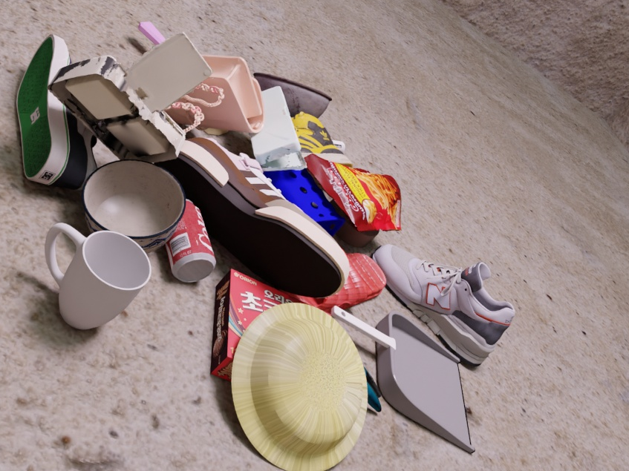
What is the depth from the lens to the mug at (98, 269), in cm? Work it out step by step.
Opposite edges: (98, 231), (98, 327)
Physical span across the line of sight ≈ 9.5 cm
Span in the image = 327 - 231 = 96 px
Focal length ≈ 680 px
Distance = focal length × physical span / span in the image = 680 × 9.5 / 96 = 67.3 cm
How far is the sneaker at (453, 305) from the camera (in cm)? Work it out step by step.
Opposite edges: (382, 245), (492, 351)
Physical span across the line of sight ≈ 23.9 cm
Span in the image = √((492 - 382)² + (351 - 245)²) = 153 px
Distance = focal length × physical span / span in the image = 680 × 23.9 / 153 = 106.2 cm
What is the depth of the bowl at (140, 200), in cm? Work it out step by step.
Opposite edges: (82, 202), (186, 202)
Physical span across the line of sight ≈ 11.9 cm
Span in the image = 186 - 82 = 104 px
Distance = focal length × physical span / span in the image = 680 × 11.9 / 104 = 77.8 cm
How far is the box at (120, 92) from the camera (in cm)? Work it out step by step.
Opposite edges: (55, 75), (210, 74)
Physical span across the line of sight ≈ 17.2 cm
Span in the image = √((210 - 55)² + (75 - 74)²) = 155 px
Distance = focal length × physical span / span in the image = 680 × 17.2 / 155 = 75.5 cm
